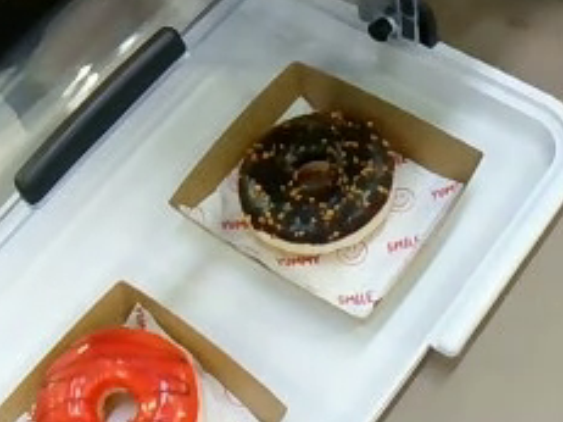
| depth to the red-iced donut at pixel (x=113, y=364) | 45.4 centimetres |
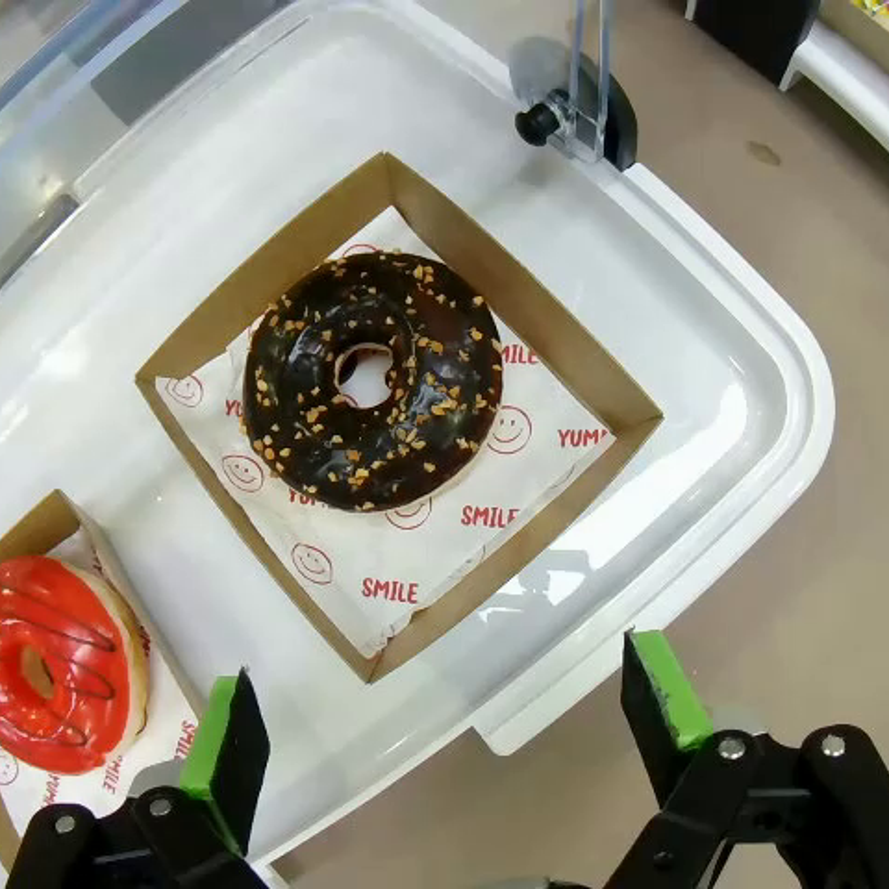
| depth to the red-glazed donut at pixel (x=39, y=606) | 22.3 centimetres |
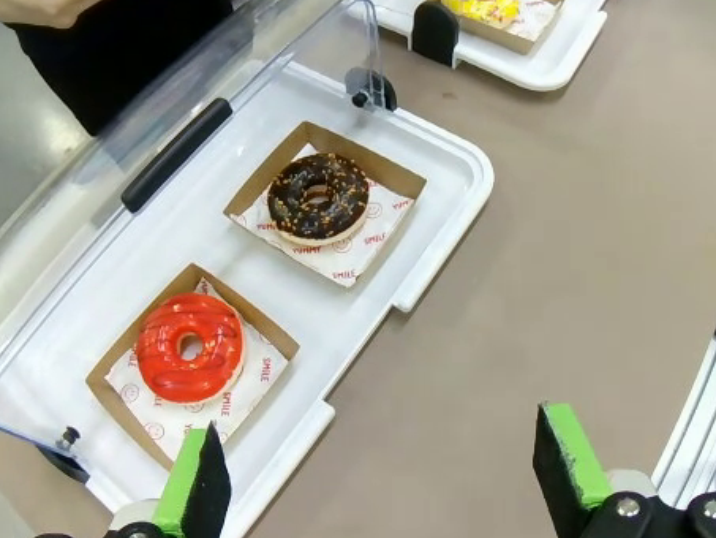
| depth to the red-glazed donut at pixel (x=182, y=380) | 43.7 centimetres |
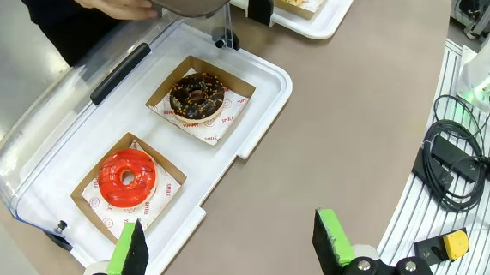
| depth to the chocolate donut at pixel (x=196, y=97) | 51.7 centimetres |
